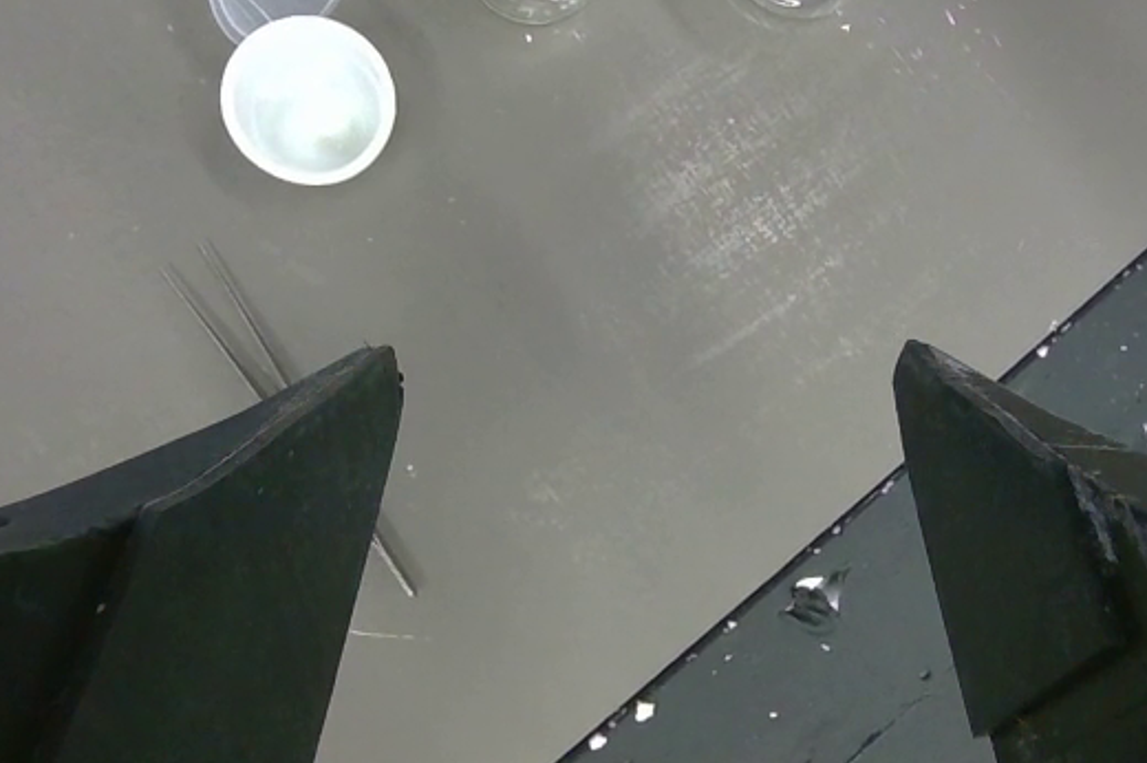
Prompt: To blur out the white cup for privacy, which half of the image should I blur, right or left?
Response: left

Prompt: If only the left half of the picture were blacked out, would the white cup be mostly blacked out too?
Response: yes

